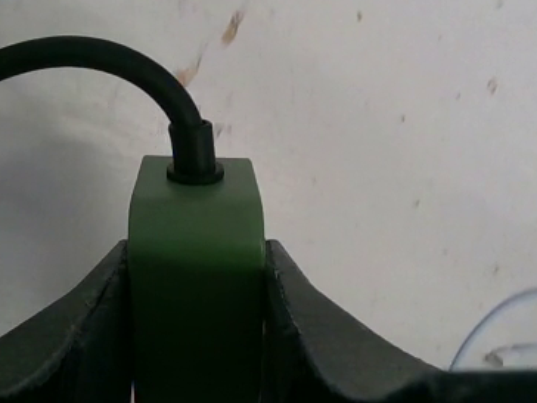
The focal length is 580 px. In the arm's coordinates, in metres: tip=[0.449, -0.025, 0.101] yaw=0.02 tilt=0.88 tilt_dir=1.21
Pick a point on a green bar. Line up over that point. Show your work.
Green bar: at (198, 235)
Where the gripper would land: (120, 202)
Error right in the picture: about -0.013 m, ignoring height (the point only appears right of the landing spot because of the viewpoint)
Error up in the picture: about 0.009 m, ignoring height (the point only appears below the landing spot because of the viewpoint)
Picture right, in the arm's axes = (cos(yaw), sin(yaw)) = (cos(0.02), sin(0.02)) = (1.000, 0.020)
Picture up, in the arm's axes = (-sin(yaw), cos(yaw)) = (-0.020, 1.000)
Move = error right * picture right + error up * picture up = -0.013 * (1.000, 0.020) + 0.009 * (-0.020, 1.000) = (-0.013, 0.009) m
Goal = tip + move = (0.449, -0.025) + (-0.013, 0.009) = (0.436, -0.016) m
Distance to move = sqrt((-0.013)^2 + 0.009^2) = 0.016 m
Lined up before the move (within 0.02 m)? 0.016 < 0.02, so yes
